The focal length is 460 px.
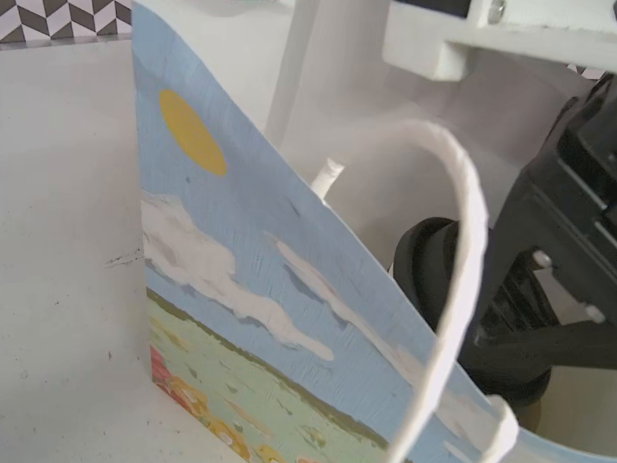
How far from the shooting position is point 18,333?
343 mm

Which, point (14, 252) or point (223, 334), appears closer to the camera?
point (223, 334)

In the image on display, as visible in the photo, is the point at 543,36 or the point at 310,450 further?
the point at 310,450

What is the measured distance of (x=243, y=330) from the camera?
0.608ft

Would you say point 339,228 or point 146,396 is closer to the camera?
point 339,228

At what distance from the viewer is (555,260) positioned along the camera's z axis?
127mm

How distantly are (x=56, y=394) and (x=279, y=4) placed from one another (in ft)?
0.93

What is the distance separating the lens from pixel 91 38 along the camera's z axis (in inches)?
22.76

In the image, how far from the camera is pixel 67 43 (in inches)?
22.33

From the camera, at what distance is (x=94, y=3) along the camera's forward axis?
1.824 feet

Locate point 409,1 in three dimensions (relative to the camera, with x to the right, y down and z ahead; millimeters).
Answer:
(36, -73, 157)

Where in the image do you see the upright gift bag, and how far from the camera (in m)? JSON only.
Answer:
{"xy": [272, 299], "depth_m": 0.154}

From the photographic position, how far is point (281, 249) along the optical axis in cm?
13.3

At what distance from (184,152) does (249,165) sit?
2.7cm

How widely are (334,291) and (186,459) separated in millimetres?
248

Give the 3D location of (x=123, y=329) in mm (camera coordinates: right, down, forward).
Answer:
(-142, 73, 361)

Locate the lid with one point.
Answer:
[423, 257]

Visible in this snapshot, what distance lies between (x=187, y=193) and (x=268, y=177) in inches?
1.70

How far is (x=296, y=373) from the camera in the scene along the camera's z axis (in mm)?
176
